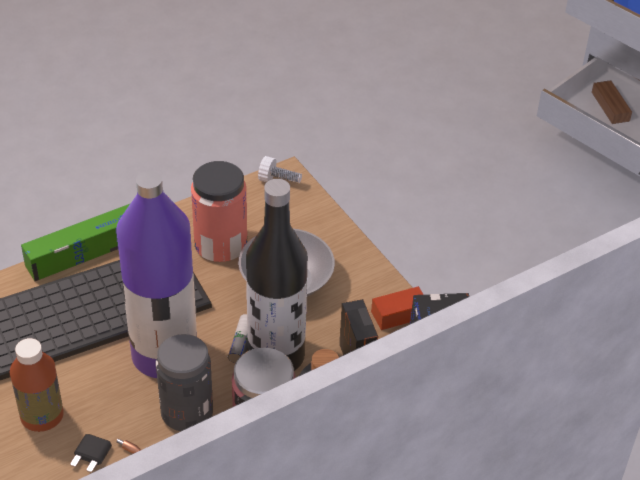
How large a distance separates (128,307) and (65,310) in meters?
0.164

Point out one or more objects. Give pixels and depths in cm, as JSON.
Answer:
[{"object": "box", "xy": [72, 245], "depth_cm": 178.2}, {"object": "charger", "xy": [91, 451], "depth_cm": 157.4}]

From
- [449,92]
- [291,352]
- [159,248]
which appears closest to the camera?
[159,248]

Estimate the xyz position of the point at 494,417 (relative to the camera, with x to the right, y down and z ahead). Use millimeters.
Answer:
(168, 171, 1240)

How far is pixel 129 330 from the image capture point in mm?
1643

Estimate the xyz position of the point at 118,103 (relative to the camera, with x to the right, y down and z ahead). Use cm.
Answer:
(-50.8, -34.4, 323.7)

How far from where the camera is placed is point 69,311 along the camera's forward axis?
1.729m

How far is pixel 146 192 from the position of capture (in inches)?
58.21

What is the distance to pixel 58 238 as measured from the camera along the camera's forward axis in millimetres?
1787

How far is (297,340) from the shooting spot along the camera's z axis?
164.9 cm

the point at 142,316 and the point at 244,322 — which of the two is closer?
the point at 142,316

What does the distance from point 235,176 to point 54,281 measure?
28.9 centimetres

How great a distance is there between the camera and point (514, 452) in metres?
1.316

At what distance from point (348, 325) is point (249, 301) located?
0.442 ft

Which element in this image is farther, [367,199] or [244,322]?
[367,199]

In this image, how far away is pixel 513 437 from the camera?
1292mm

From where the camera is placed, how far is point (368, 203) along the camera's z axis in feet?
9.855

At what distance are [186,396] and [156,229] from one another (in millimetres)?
212
